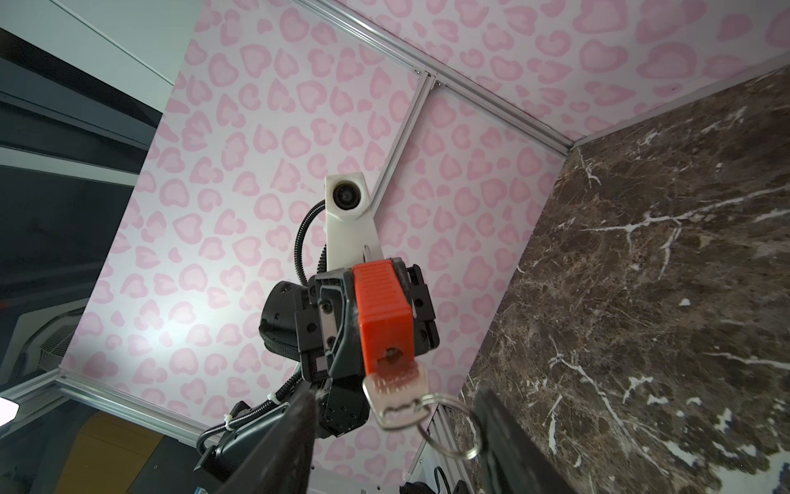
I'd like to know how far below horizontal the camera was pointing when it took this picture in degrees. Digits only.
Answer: 6
